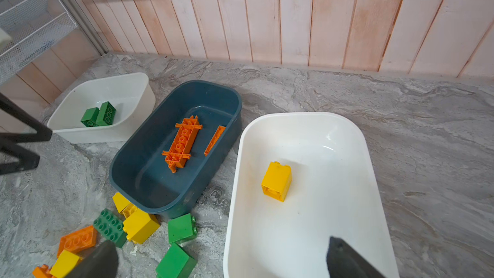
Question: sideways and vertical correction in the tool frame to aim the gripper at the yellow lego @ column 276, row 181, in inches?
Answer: 3.3 in right; 4.5 in down

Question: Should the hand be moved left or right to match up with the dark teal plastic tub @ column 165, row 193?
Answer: left

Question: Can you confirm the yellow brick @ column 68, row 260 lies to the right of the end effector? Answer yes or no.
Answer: no

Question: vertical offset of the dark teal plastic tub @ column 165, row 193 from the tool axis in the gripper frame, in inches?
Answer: 7.2 in down

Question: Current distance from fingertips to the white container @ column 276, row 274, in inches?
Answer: 8.9 in

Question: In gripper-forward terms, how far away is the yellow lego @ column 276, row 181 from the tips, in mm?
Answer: 181 mm

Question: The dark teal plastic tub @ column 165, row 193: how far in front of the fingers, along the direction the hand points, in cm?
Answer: 23.3 cm

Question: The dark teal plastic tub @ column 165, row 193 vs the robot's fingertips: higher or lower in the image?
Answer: higher

